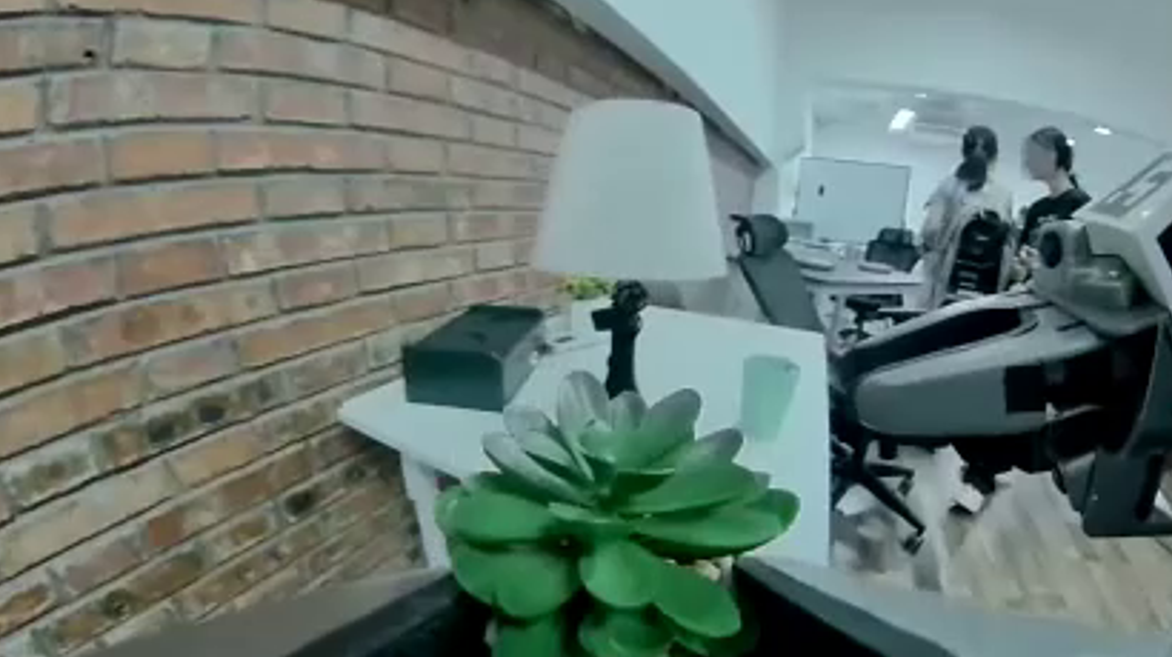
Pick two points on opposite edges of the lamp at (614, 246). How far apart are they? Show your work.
Actual span ~ 19.0 cm
Edges: (532, 259), (718, 231)
Span in the image = sqrt((718 - 532)**2 + (259 - 231)**2) = 188 px
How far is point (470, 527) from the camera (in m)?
0.09
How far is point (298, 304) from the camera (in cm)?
49.4
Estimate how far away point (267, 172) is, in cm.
42.0
